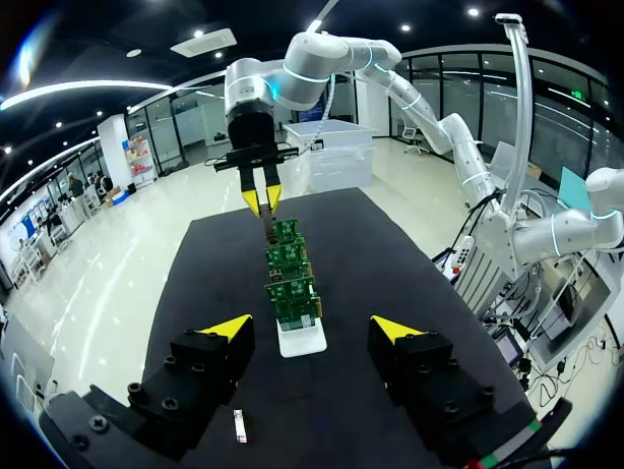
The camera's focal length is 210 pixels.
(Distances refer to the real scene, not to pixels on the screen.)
<question>Based on this photo, what's the distance between the point at (333,113) and the point at (170,163)?</question>
<answer>Approx. 4.55 m</answer>
<question>Work out how far the point at (333,113) is from the camera's viewpoint.</question>
<answer>Approx. 4.81 m</answer>
<question>As seen in the photo, which lies farther from the camera: the point at (147,150) or the point at (395,172)?</question>
<answer>The point at (147,150)</answer>
<question>Tell me how far into the scene the point at (240,99) sits, measured from the camera.</question>
<answer>Approx. 0.29 m</answer>
<question>is the point at (192,243) further away than 1 m from cam</question>
<answer>No</answer>
<question>How far are the point at (395,172) and the point at (147,150) from each other?</question>
<answer>Approx. 5.98 m</answer>
<question>Estimate the distance between the camera and the point at (170,163).</question>
<answer>Approx. 4.67 m</answer>
